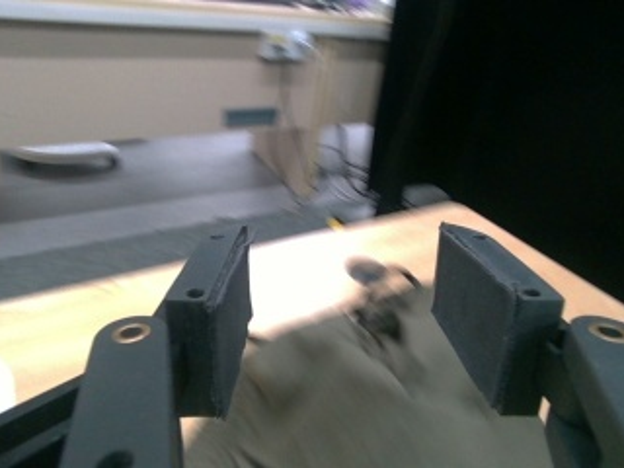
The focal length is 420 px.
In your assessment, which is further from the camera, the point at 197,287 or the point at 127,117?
the point at 127,117

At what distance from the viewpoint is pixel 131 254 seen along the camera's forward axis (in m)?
1.382

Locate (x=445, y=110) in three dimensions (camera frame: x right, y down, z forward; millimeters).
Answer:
(467, -434, 1494)

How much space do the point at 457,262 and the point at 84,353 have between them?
340mm

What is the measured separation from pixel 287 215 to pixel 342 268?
1242 millimetres

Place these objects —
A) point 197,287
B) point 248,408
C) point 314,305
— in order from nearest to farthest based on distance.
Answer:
point 197,287 → point 248,408 → point 314,305

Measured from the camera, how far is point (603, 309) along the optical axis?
48.7 centimetres

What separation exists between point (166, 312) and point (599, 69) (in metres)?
1.440

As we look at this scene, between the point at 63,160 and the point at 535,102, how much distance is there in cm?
178.0

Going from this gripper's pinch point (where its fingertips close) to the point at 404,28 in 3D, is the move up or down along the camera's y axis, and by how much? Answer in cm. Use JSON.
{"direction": "up", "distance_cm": 63.2}

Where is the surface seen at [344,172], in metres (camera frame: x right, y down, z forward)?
(0.152, -0.294, 2.038)

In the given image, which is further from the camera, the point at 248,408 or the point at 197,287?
the point at 248,408

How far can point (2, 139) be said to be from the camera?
1.198 metres

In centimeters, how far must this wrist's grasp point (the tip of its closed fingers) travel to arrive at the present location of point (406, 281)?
38.1

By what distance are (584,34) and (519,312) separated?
144.2 centimetres

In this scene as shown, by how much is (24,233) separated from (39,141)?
13.65 inches

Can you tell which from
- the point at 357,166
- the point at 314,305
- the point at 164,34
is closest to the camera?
the point at 314,305

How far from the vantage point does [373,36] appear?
1566 millimetres

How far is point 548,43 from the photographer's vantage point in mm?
1271

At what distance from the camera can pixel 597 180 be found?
1225 mm

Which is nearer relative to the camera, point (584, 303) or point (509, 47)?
point (584, 303)

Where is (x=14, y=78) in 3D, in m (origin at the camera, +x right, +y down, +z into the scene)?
(-0.818, -0.426, 1.131)

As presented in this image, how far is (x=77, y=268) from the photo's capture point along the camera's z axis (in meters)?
1.289

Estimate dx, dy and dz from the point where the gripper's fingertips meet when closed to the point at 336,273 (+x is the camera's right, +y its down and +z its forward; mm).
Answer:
(20, 37, 361)

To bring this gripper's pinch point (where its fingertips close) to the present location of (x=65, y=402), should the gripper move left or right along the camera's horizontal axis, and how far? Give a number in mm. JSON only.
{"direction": "left", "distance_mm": 43}

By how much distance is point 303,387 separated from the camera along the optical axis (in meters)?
0.302

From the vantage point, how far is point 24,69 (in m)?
1.128
